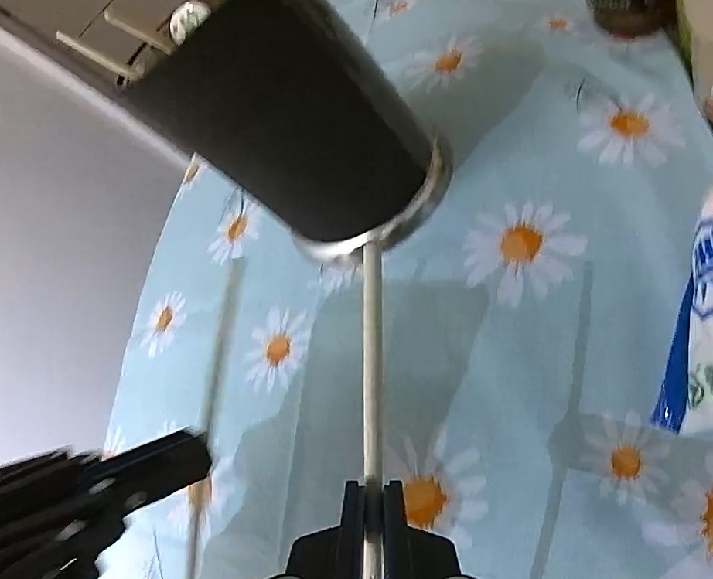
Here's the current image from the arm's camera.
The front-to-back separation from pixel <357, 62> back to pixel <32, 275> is 101.5 cm.
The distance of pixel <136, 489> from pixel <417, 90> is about 31.6 cm.
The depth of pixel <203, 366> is 32.6 cm.
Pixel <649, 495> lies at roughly 14.5 cm from the camera.
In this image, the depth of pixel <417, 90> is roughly 33.6 cm.
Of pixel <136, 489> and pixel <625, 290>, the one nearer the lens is pixel <136, 489>.
